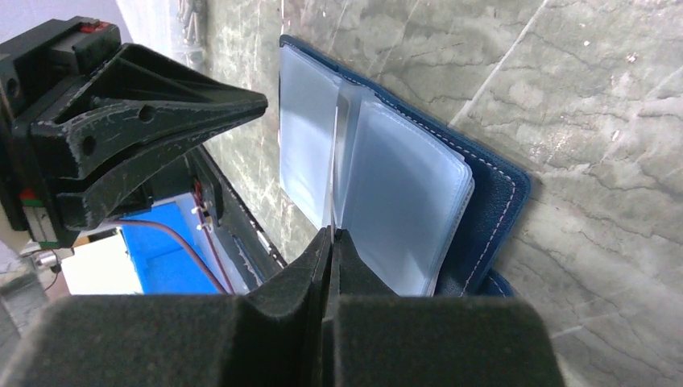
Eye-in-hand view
Between point (419, 264) and point (336, 31), the nearer to the camera turns out to be point (419, 264).
Point (457, 147) appears at a camera distance of 12.0 cm.
Comparing how far point (172, 85) and point (92, 156) are from the camera, the nearer is point (92, 156).
